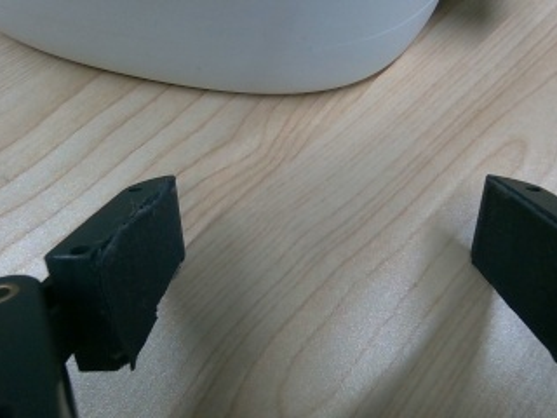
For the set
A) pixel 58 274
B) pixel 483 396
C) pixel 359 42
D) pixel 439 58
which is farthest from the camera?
pixel 439 58

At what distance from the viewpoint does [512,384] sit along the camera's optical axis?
0.086m

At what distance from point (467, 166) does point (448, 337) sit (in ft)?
0.168

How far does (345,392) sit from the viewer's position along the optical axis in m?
0.087

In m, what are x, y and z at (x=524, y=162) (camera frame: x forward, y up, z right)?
(0.110, 0.014, 0.075)

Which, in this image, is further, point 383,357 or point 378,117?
point 378,117

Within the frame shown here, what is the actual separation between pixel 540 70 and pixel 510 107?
0.021 meters

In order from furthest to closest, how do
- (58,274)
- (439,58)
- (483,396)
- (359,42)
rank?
1. (439,58)
2. (359,42)
3. (483,396)
4. (58,274)

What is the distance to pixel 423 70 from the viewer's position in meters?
0.127

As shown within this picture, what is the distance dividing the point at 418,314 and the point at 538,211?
0.039 meters

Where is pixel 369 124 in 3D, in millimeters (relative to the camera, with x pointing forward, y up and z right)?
(118, 27, 29)

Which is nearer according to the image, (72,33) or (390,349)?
(390,349)

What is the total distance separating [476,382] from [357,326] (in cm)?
3.0

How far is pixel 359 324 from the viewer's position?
94 mm

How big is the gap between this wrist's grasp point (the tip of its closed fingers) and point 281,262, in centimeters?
2.2

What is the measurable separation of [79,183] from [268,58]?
0.217 ft

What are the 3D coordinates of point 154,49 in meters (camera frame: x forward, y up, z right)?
(0.113, 0.047, -0.036)

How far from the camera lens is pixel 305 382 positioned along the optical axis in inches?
3.50

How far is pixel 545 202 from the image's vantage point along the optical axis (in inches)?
2.71

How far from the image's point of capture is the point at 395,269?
0.099 metres

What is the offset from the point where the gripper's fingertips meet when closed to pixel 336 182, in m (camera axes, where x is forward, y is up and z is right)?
(0.000, 0.010, 0.000)

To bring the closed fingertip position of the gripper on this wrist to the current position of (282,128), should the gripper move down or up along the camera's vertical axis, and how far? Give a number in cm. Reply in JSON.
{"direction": "up", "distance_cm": 2.7}

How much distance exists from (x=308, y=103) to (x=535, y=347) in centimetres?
9.3

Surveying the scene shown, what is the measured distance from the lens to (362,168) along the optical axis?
0.368 feet

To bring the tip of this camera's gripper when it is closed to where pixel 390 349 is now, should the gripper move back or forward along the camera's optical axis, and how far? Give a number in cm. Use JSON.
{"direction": "back", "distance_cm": 2.0}

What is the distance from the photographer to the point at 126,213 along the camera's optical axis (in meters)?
0.076

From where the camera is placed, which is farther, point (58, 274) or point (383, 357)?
point (383, 357)
